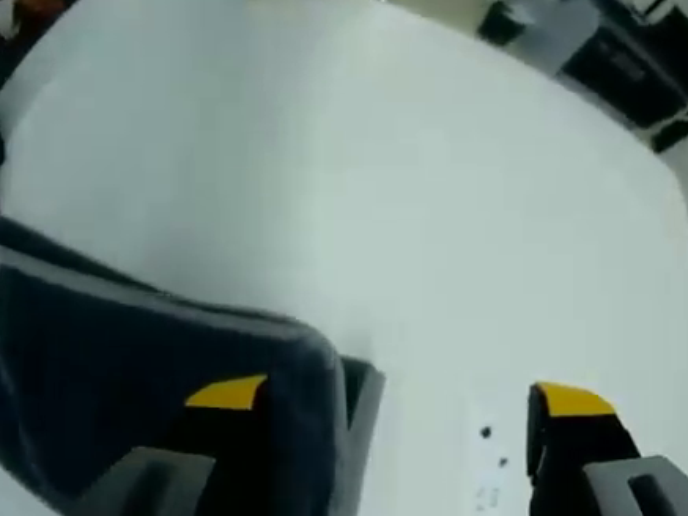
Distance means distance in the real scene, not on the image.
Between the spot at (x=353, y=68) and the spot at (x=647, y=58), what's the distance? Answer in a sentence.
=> The direct distance between the spot at (x=353, y=68) and the spot at (x=647, y=58) works out to 204cm.
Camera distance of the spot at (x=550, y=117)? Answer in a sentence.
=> The camera is separated from the spot at (x=550, y=117) by 35cm.
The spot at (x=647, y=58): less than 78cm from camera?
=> no
